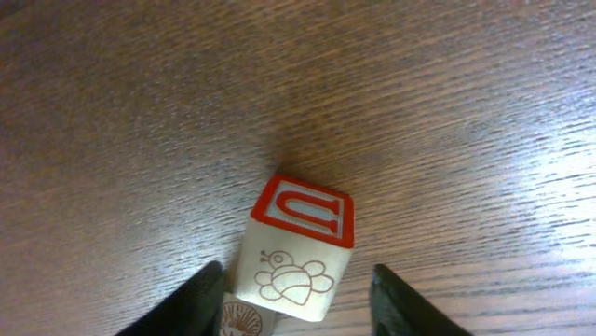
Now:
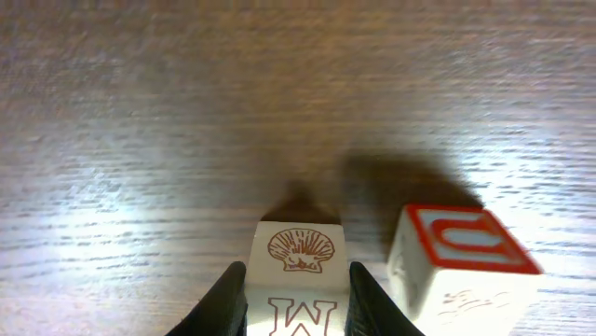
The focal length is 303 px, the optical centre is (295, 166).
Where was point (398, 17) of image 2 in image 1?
[322, 142]
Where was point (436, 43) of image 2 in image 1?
[360, 150]
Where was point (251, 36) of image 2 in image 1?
[228, 182]
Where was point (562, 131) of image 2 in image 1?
[507, 182]
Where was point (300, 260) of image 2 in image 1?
moved
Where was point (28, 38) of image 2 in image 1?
[101, 218]
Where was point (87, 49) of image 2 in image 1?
[133, 216]
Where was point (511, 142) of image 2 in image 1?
[465, 201]
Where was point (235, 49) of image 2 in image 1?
[220, 193]
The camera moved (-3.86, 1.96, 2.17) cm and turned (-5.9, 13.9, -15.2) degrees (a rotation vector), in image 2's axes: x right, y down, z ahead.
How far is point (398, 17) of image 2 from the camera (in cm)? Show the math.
Match in image 1: (322, 142)
Lens distortion: small
Corrected for the turn = (322, 142) rotated by (5.9, -13.9, 15.2) degrees = (258, 109)
Disparity in x = 258 - 398 = -140 px
Pixels from centre = 258 - 295 = -37 px
Depth = (focal length · move right - pixels from centre · move ahead) / disparity = (303 · (-3.86) - (-37) · 2.17) / (-140) = (-1169.58 - (-80.29)) / (-140) = -1089.29 / (-140) = 7.8 cm
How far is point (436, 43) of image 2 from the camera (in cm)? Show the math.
Match in image 1: (360, 150)
Lens distortion: small
Corrected for the turn = (360, 150) rotated by (5.9, -13.9, 15.2) degrees = (293, 127)
Disparity in x = 293 - 436 = -143 px
Pixels from centre = 293 - 295 = -2 px
Depth = (focal length · move right - pixels from centre · move ahead) / disparity = (303 · (-3.86) - (-2) · 2.17) / (-143) = (-1169.58 - (-4.34)) / (-143) = -1165.24 / (-143) = 8.1 cm
